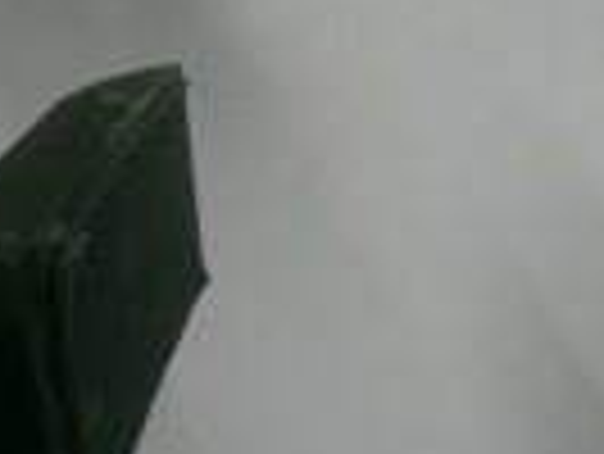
Input: Tell me the distance from the camera to point (515, 410).
1) 171 millimetres
2) 84 millimetres
Output: 1
Input: what depth is point (292, 238) at
1) 590 millimetres
2) 119 millimetres
3) 346 millimetres
4) 203 millimetres
Output: 4
Input: Estimate depth: point (474, 310).
1) 98 millimetres
2) 184 millimetres
3) 343 millimetres
4) 53 millimetres
Output: 2
Input: Point (256, 20) and point (574, 224): which is further from the camera?
1) point (256, 20)
2) point (574, 224)
Output: 1
Input: how far apart point (574, 224) and point (474, 310)
1) 225 millimetres
2) 110 millimetres
3) 54 millimetres
4) 26 millimetres
Output: 4
